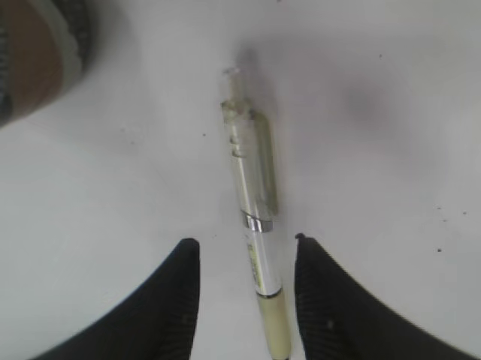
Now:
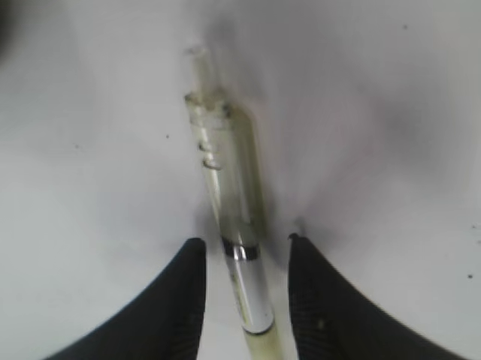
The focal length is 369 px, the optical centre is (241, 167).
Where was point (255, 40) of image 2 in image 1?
[273, 64]
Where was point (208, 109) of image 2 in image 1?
[238, 113]
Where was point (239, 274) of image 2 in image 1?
[255, 242]
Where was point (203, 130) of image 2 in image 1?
[233, 127]
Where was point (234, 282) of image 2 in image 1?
[251, 250]
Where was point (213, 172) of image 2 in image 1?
[239, 159]
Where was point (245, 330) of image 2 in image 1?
[258, 293]
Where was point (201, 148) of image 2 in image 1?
[231, 142]
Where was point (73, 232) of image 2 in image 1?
[125, 210]
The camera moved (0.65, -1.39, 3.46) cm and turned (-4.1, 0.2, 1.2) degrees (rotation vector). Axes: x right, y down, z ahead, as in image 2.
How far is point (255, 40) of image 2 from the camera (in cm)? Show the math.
Match in image 1: (273, 64)
Lens distortion: small
Corrected for the turn = (273, 64) rotated by (4.1, -0.2, -1.2) degrees = (270, 34)
Disparity in x = 270 − 255 = 15 px
Pixels from centre = 270 − 241 = 29 px
Depth = (focal length × move right − pixels from centre × move ahead) ÷ disparity = (369 × 0.65 − 29 × 3.46) ÷ 15 = (239.85 − 100.34) ÷ 15 = 139.51 ÷ 15 = 9.3 cm
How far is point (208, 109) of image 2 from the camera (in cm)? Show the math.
Match in image 1: (238, 113)
Lens distortion: small
Corrected for the turn = (238, 113) rotated by (4.1, -0.2, -1.2) degrees = (235, 86)
Disparity in x = 235 − 208 = 27 px
Pixels from centre = 235 − 241 = -6 px
Depth = (focal length × move right − pixels from centre × move ahead) ÷ disparity = (369 × 0.65 − (-6) × 3.46) ÷ 27 = (239.85 − (-20.76)) ÷ 27 = 260.61 ÷ 27 = 9.7 cm
